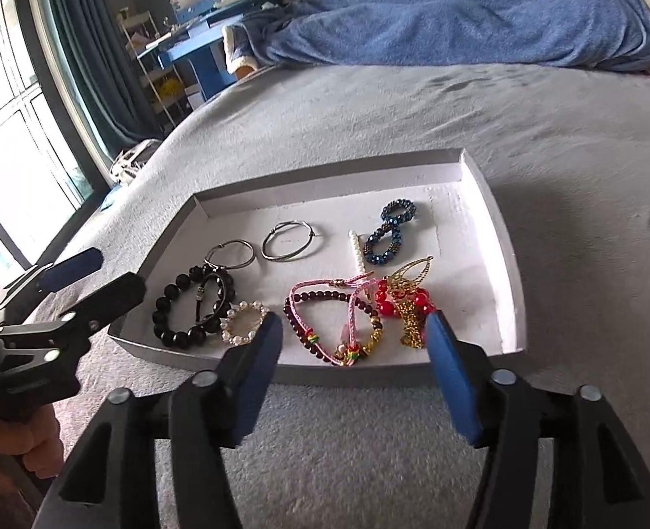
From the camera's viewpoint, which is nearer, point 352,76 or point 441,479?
point 441,479

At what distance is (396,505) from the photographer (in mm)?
115

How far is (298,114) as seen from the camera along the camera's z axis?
0.515 metres

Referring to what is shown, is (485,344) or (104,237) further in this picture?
(104,237)

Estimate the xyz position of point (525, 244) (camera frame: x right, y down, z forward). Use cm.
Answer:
(14.9, -1.3, 19.6)

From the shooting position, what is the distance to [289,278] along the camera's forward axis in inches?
9.52

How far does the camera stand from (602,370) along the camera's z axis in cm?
11.6

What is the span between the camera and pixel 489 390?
0.069m

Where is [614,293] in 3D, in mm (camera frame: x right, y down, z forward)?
(196, 24, 141)

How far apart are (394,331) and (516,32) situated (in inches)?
32.57

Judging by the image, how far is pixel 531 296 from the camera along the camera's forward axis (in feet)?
0.553

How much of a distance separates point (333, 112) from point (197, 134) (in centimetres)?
30.9

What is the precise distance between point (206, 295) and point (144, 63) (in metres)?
2.151

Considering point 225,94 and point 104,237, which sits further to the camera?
point 225,94

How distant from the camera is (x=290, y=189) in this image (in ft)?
0.977

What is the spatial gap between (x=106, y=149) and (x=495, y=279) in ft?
6.848

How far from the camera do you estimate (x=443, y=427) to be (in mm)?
136

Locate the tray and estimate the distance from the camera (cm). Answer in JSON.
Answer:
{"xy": [500, 265], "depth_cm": 16.5}

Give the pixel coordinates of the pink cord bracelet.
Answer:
[340, 315]
